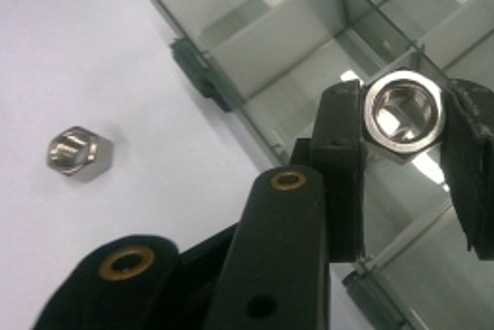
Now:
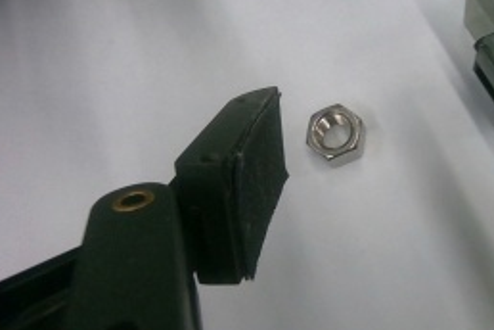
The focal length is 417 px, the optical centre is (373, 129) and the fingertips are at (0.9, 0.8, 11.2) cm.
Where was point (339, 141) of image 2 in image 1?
[81, 158]
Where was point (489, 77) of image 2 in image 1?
[193, 79]
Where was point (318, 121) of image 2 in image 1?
[58, 144]
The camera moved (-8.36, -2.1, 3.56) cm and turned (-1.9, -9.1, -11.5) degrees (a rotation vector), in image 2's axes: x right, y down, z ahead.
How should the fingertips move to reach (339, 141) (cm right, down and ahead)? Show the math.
In image 1: (81, 158)
Lens distortion: small
Without the rotation = (81, 158) rotated by (1.9, 9.1, 11.5) degrees = (171, 95)
Parallax in x = 171 - 339 = -168 px
Pixels from centre = 171 - 373 = -202 px
Depth = (focal length * move right - pixels from centre * move ahead) / parallax = (417 * (-8.36) - (-202) * 3.56) / (-168) = (-3486.12 - (-719.12)) / (-168) = -2767 / (-168) = 16.5 cm
Right of the camera = (x - centre x) * depth / focal length = (339 - 373) * 16.5 / 417 = -1.3 cm
Down from the camera = (y - centre y) * depth / focal length = (141 - 129) * 16.5 / 417 = 0.5 cm
From the fingertips = (right, down, depth) - fingertips = (-1.3, 0.5, 16.5) - (0.9, 0.8, 11.2) = (-2.2, -0.3, 5.3) cm
If I closed now, would that point be between the fingertips? no
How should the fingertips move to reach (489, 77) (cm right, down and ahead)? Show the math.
In image 1: (193, 79)
Lens distortion: small
Without the rotation = (193, 79) rotated by (1.9, 9.1, 11.5) degrees = (280, 41)
Parallax in x = 280 - 489 = -209 px
Pixels from centre = 280 - 373 = -93 px
Depth = (focal length * move right - pixels from centre * move ahead) / parallax = (417 * (-8.36) - (-93) * 3.56) / (-209) = (-3486.12 - (-331.08)) / (-209) = -3155.04 / (-209) = 15.1 cm
Right of the camera = (x - centre x) * depth / focal length = (489 - 373) * 15.1 / 417 = 4.2 cm
Down from the camera = (y - centre y) * depth / focal length = (77 - 129) * 15.1 / 417 = -1.9 cm
From the fingertips = (right, down, depth) - fingertips = (4.2, -1.9, 15.1) - (0.9, 0.8, 11.2) = (3.3, -2.7, 3.9) cm
If I closed now, would that point be between the fingertips? no
